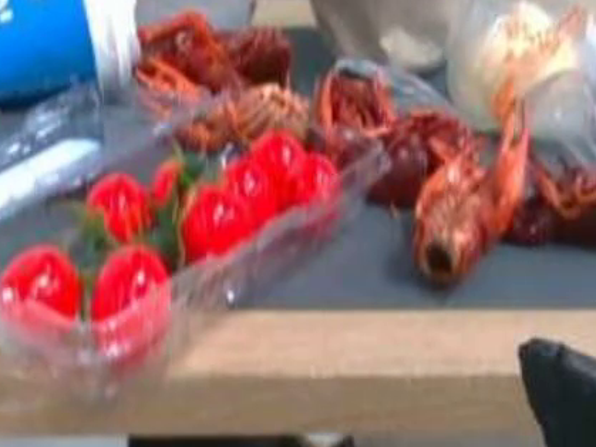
the spot at (x=323, y=187)-the spot at (x=37, y=96) closer to camera	the spot at (x=323, y=187)
viewer distance to the spot at (x=57, y=289)	22.5 centimetres
true distance the spot at (x=66, y=239) to the spot at (x=332, y=302)	11.5 centimetres
camera depth of the spot at (x=66, y=239)	29.0 centimetres
